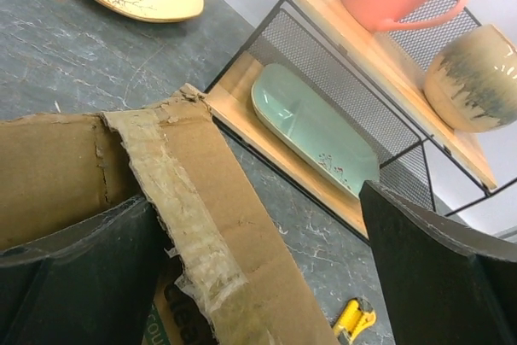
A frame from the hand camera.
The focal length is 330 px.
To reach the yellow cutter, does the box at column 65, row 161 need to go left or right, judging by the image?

right

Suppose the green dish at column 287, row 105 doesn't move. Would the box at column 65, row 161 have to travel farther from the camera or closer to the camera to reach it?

farther

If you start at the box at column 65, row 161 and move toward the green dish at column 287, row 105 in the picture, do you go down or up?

up

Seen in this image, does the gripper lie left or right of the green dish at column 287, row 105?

left

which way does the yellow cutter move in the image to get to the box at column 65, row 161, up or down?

up

